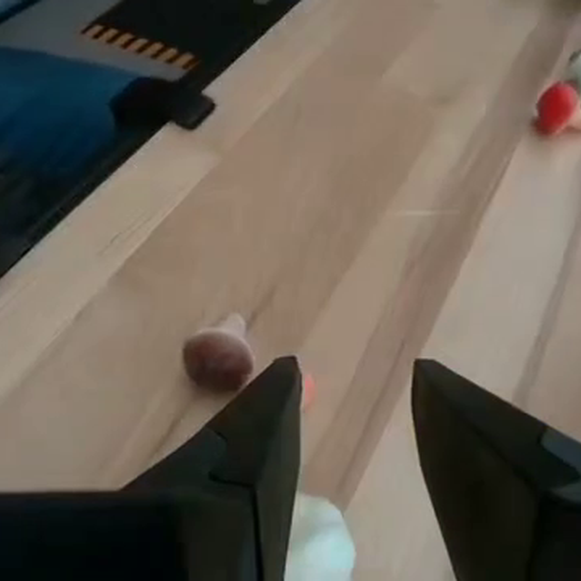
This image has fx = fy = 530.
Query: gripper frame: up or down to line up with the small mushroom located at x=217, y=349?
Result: Down
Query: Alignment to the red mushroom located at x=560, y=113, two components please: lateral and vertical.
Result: Right 12.8 cm; up 4.7 cm
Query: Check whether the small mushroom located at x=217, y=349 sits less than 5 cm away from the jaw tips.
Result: No
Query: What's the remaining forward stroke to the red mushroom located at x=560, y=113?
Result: ~21.0 cm
